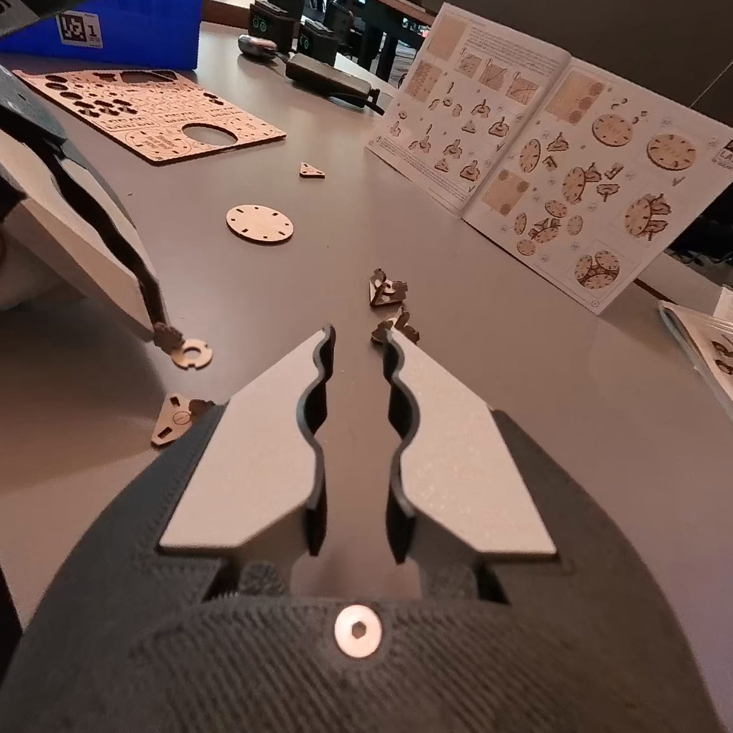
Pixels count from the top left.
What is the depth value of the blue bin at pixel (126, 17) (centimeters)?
The z-distance from the camera to the blue bin at pixel (126, 17) is 42cm.
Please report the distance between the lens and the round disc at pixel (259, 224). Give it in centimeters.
The range from the camera to the round disc at pixel (259, 224) is 31cm.
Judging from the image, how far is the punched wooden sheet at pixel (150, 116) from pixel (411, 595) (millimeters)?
The direct distance between the punched wooden sheet at pixel (150, 116) and pixel (411, 595) works out to 472mm.
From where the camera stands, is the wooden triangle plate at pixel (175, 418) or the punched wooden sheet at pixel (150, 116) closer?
Of the punched wooden sheet at pixel (150, 116) and the wooden triangle plate at pixel (175, 418), the one nearer the lens is the wooden triangle plate.
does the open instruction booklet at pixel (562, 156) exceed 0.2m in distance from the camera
yes
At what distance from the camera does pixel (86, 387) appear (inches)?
The distance from the camera to pixel (86, 387) is 7in.
